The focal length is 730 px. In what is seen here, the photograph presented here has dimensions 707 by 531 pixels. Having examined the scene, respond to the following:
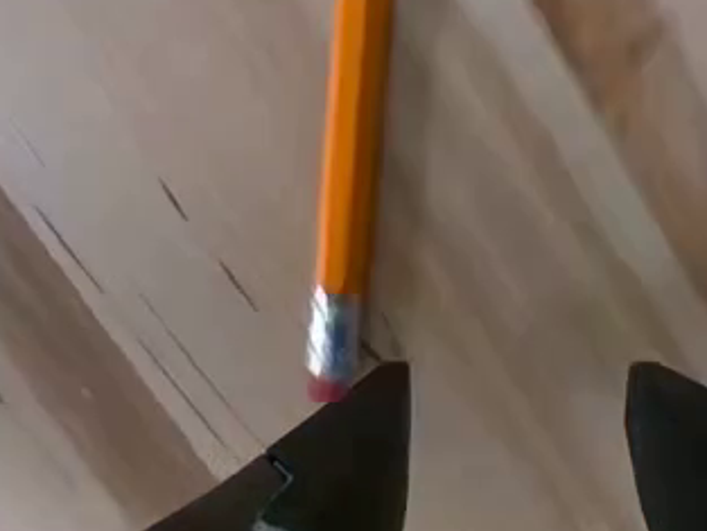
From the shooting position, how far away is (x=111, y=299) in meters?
0.131

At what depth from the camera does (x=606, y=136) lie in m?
0.108

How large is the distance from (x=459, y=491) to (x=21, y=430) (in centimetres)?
7.9

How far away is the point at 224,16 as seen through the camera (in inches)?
4.57

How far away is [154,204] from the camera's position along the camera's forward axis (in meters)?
0.125

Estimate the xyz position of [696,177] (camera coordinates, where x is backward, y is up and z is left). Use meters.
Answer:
(-0.107, 0.014, -0.053)

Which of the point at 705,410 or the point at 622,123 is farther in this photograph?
the point at 622,123

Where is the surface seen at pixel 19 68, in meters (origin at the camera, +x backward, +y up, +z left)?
(-0.124, 0.031, 0.052)

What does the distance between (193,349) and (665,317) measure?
3.12 inches

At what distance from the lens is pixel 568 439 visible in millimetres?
121

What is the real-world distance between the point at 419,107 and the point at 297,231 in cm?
2.8

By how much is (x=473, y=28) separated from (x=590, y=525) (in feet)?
0.282

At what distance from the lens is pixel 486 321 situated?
0.390 ft

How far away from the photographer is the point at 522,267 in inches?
4.55

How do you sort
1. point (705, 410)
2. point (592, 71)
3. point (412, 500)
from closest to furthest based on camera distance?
point (705, 410), point (592, 71), point (412, 500)

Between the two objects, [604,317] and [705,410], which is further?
[604,317]

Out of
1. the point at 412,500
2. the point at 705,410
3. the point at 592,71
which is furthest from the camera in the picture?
the point at 412,500

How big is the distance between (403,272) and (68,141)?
0.058m

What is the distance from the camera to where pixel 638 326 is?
114 millimetres

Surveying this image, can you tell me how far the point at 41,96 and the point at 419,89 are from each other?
6.0 centimetres

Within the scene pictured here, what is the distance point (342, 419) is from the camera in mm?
83

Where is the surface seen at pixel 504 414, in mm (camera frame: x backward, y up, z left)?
(-122, -25, -26)
